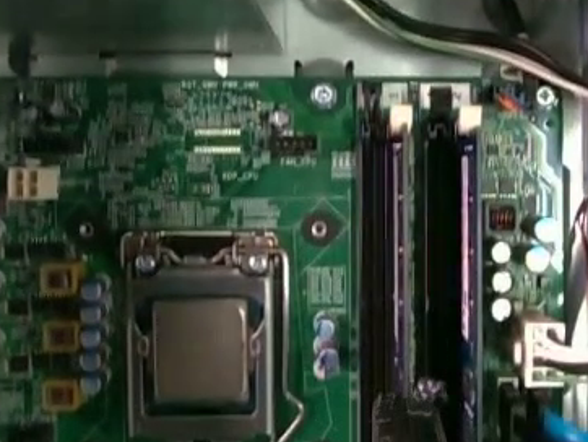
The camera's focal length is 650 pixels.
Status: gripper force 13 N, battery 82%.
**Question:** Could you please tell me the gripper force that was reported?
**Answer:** The reported gripper force is 13 N.

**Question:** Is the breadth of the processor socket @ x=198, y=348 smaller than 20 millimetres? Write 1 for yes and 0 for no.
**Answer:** 0

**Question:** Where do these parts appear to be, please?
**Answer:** Inside an open computer case

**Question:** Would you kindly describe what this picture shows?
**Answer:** It shows a green motherboard in a metal case, with a processor held in its socket, upright memory modules to the right and some cables near the edges.

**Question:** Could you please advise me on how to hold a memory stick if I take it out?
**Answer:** By its edges, avoiding the contacts

